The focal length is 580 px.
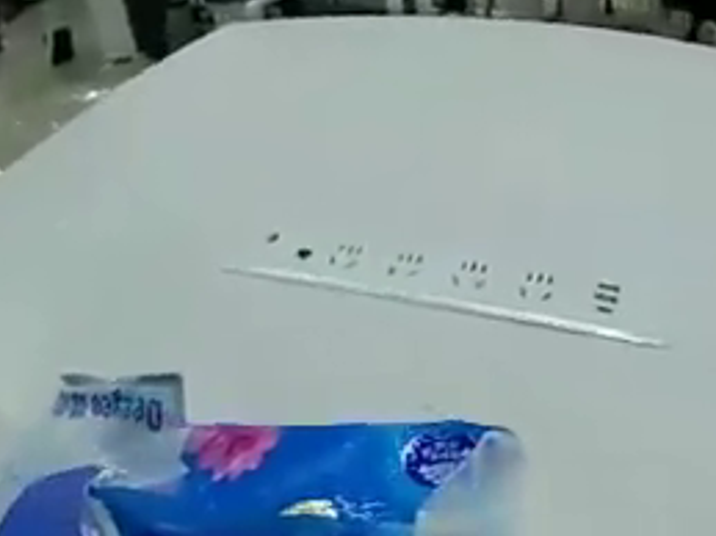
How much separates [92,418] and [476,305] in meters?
0.26

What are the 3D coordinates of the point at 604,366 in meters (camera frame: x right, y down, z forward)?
(0.144, 0.056, 0.317)

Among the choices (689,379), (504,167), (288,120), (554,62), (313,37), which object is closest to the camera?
(689,379)

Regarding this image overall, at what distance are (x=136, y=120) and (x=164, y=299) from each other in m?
0.42

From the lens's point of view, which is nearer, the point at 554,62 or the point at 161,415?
the point at 161,415

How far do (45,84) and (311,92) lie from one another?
4149 millimetres

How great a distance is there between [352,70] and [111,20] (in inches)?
144.47

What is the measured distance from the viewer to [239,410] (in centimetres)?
33.5

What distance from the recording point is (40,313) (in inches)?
17.55

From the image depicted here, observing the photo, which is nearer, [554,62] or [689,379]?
[689,379]

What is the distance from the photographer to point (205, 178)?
571mm

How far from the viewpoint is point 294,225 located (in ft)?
1.56

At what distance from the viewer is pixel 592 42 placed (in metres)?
0.76

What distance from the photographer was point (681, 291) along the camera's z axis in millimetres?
353

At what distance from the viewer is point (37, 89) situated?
12.549 feet

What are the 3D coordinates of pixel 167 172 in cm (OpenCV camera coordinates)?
(-20.5, -10.4, 59.9)

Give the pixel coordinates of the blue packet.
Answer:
(297, 518)

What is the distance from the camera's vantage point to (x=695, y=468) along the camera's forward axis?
25.3cm
